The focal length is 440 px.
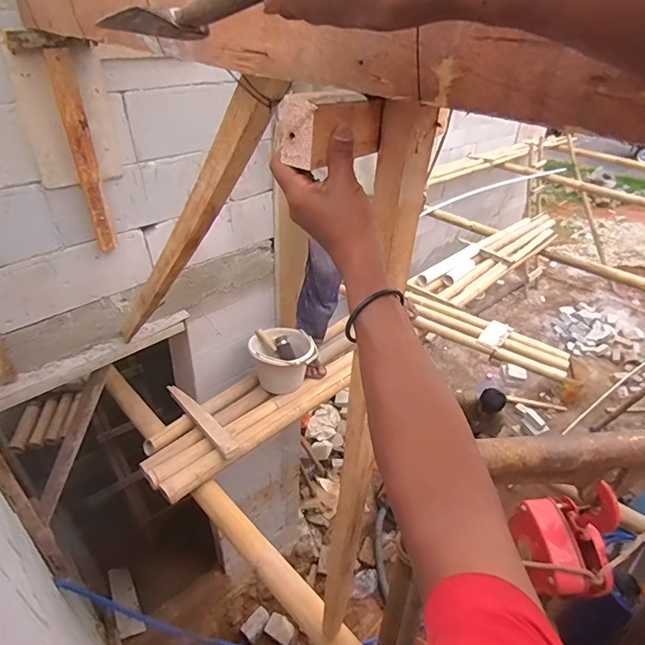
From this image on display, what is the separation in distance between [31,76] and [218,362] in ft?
3.782

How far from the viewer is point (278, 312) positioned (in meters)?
2.053

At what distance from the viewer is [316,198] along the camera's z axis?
382 millimetres

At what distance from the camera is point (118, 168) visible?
1330mm

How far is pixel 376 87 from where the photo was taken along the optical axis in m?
0.391

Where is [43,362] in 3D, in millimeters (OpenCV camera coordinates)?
(-884, 127, 1393)

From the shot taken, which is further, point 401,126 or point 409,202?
point 409,202

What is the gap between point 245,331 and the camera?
6.426ft

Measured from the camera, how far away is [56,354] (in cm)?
141.4

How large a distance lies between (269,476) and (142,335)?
1.426 meters

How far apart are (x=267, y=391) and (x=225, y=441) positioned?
35.7 centimetres

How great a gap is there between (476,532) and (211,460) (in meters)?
1.390

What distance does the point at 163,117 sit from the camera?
1392 millimetres

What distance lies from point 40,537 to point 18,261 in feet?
3.374

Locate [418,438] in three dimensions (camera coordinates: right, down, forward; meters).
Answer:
(0.071, 0.086, 0.326)

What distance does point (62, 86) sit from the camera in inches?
44.00

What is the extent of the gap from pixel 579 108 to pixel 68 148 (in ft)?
4.281

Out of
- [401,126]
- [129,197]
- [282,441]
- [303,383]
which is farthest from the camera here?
[282,441]

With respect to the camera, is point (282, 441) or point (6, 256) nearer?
point (6, 256)

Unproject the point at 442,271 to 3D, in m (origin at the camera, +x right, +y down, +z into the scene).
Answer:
(0.776, -0.328, 2.837)

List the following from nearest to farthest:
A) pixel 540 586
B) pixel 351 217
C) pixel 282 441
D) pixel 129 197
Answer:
pixel 351 217 < pixel 540 586 < pixel 129 197 < pixel 282 441

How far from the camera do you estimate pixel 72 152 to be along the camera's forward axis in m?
1.204

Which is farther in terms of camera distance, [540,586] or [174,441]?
[174,441]
